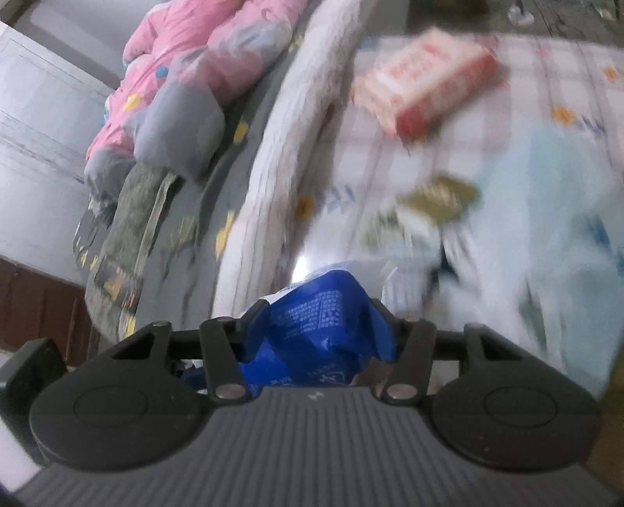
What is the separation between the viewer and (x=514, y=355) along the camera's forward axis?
0.213 feet

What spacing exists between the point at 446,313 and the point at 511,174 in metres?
0.120

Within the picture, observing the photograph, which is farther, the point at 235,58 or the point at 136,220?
the point at 136,220

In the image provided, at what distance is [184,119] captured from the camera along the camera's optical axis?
0.454 m

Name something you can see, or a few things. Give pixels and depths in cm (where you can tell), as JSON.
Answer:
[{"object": "checked quilt", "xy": [449, 164], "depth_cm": 32.1}, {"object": "pink-and-red packet", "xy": [425, 83], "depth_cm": 31.1}, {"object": "pink padded jacket", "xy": [207, 51]}]

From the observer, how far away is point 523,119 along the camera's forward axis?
0.910 feet

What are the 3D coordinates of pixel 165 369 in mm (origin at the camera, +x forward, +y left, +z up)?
(62, 39, -32)

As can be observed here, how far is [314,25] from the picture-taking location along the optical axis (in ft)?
1.760

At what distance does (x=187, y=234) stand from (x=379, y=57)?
0.477m

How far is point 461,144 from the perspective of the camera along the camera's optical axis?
1.046 ft

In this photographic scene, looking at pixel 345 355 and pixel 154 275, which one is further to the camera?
pixel 154 275

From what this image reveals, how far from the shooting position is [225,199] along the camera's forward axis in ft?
1.500

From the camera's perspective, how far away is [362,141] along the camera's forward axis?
39.7 centimetres

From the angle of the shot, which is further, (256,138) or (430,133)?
(256,138)

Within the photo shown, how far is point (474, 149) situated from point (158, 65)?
1118 millimetres

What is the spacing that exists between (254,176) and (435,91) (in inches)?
10.70

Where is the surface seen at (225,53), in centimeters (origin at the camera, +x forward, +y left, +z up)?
(48.5, 19.3, 39.3)

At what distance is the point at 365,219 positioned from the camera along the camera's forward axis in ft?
1.179
